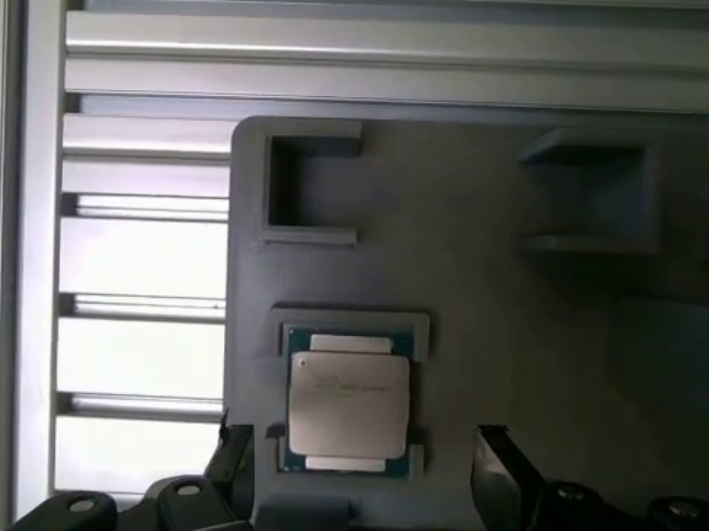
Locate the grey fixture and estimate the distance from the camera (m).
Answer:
(479,290), 0.220 m

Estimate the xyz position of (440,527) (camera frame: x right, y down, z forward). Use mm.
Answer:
(33, 101, 222)

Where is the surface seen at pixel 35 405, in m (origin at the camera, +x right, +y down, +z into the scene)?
(-0.128, 0.056, 0.221)

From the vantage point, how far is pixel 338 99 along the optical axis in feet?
0.731

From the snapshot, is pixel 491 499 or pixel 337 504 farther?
pixel 337 504

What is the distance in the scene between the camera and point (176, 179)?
0.727ft

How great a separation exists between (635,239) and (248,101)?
0.145 meters

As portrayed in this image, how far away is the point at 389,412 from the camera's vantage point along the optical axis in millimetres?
205

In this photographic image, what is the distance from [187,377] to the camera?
22.4 centimetres

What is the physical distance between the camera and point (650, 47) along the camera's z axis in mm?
227

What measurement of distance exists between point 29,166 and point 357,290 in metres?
0.138

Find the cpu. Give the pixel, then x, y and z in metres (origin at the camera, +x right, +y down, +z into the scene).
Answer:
(348,399), at (-0.002, 0.047, 0.204)

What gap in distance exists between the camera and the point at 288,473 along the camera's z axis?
0.209 meters

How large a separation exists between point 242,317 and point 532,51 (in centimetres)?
15.1

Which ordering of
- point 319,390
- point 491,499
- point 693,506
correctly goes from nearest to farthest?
1. point 693,506
2. point 491,499
3. point 319,390

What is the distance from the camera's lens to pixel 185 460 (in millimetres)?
224

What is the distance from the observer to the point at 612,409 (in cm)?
22.4

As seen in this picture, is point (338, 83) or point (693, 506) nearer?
point (693, 506)

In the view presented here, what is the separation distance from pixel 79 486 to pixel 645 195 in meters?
0.233
